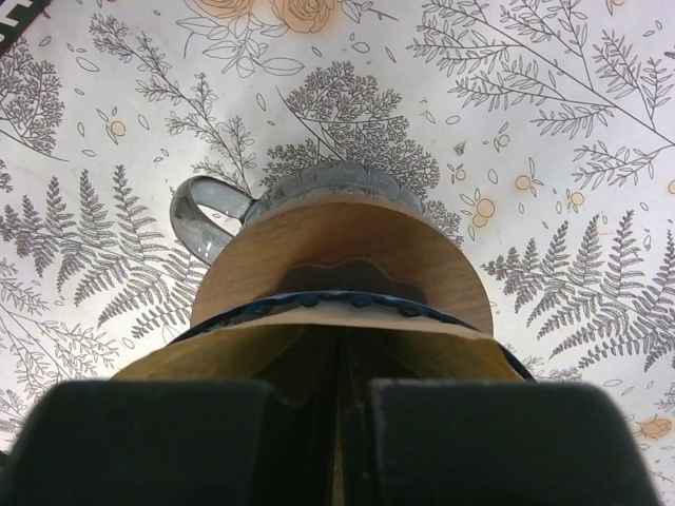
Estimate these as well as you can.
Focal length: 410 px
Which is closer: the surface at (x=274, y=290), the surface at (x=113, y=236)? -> I'd say the surface at (x=274, y=290).
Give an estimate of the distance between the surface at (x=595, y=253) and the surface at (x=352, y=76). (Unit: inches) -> About 6.9 inches, straight-line.
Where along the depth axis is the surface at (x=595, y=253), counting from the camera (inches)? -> The camera is 9.6 inches from the surface at (x=595, y=253).
